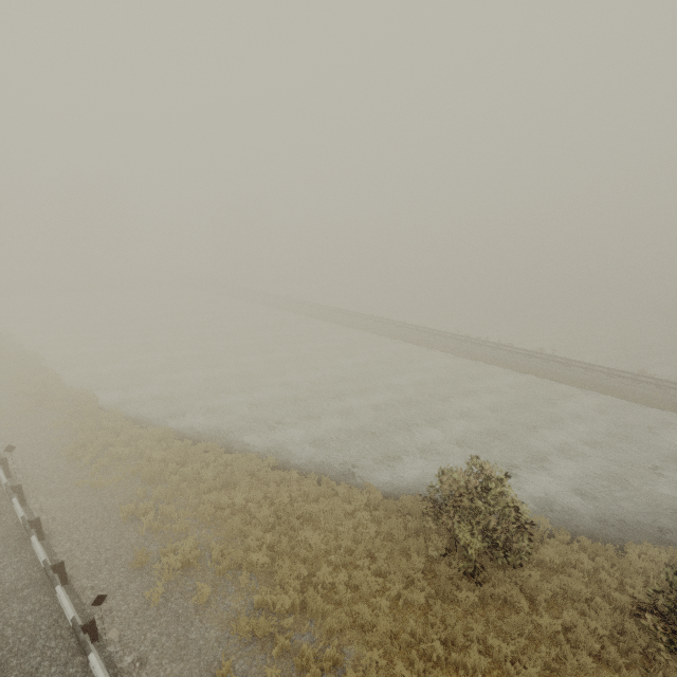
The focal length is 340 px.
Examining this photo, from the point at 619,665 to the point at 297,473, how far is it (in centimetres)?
1033

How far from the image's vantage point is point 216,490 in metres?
12.6

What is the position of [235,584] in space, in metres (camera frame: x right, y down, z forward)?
(-2.76, 6.57, 9.05)

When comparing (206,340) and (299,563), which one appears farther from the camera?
(206,340)

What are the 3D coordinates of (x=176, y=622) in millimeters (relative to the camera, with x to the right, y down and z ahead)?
(-3867, 6765, 8062)

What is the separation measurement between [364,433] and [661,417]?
19.6 metres

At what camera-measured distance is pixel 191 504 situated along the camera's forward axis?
11656 millimetres

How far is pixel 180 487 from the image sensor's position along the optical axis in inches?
475

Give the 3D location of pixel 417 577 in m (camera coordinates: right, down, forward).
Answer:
(2.21, 6.69, 9.49)

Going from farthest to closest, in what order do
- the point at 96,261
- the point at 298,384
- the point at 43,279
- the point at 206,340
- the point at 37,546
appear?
the point at 96,261 > the point at 43,279 > the point at 206,340 > the point at 298,384 > the point at 37,546

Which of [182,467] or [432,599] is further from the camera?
[182,467]

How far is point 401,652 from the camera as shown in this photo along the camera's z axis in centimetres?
795

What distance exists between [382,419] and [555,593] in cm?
1056

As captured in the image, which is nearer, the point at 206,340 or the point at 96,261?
the point at 206,340

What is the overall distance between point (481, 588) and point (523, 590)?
1.37m

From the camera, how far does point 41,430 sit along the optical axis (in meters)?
15.2

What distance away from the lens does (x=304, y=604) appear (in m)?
8.76

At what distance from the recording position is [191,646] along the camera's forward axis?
7.61m

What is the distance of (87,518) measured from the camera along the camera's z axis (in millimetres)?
10734

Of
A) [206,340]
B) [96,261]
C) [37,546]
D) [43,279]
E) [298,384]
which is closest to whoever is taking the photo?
[37,546]

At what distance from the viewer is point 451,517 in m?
10.0
